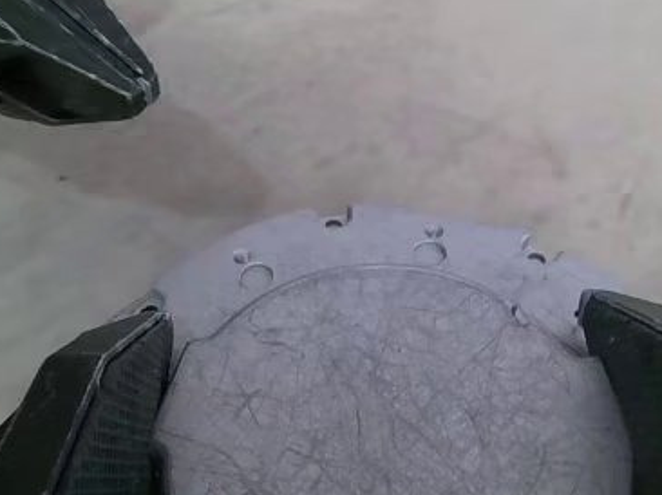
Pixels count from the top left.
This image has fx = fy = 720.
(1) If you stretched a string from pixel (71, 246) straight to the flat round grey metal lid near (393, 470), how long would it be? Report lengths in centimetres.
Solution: 8.4 centimeters
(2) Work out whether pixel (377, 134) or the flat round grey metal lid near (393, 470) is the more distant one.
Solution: pixel (377, 134)
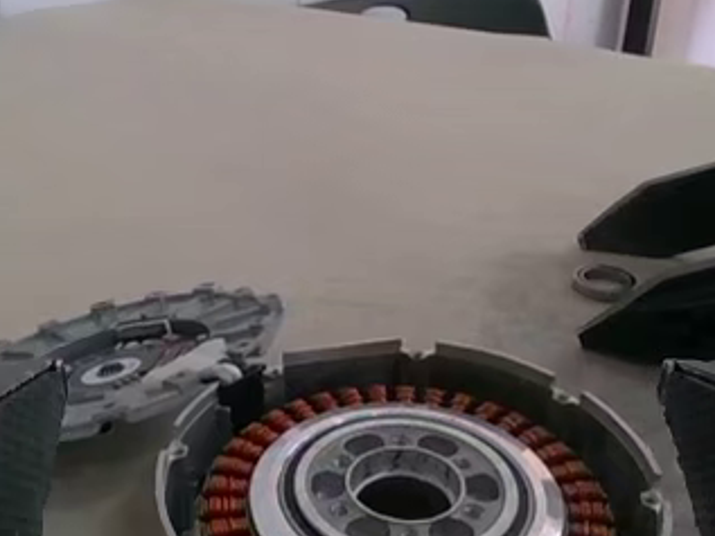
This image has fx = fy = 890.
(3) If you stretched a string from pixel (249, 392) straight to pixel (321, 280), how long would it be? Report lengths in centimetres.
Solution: 9.9 centimeters
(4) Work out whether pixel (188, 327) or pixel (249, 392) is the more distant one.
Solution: pixel (188, 327)
